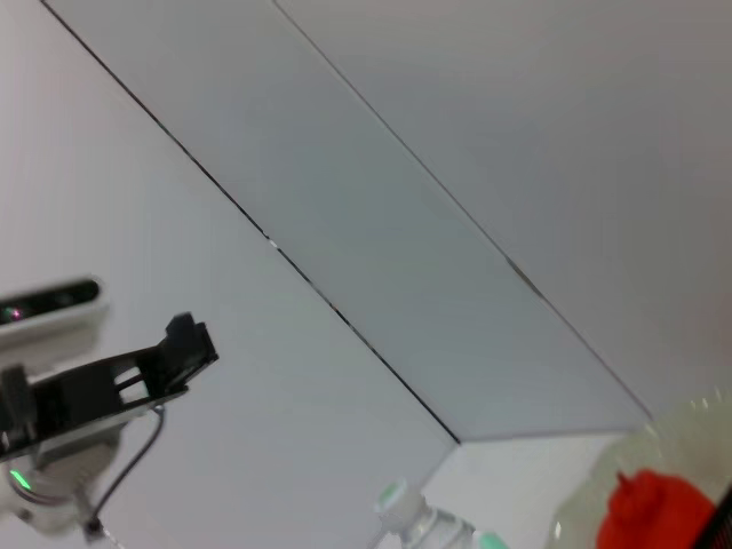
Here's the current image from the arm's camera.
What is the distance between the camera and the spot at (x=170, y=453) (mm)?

Approximately 885 mm.

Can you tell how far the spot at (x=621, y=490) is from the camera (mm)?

Approximately 480 mm.

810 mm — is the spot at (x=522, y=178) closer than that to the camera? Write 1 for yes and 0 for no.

1

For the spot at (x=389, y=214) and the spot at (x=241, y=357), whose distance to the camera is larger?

The spot at (x=241, y=357).

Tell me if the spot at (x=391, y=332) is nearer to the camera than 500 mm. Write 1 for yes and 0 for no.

0

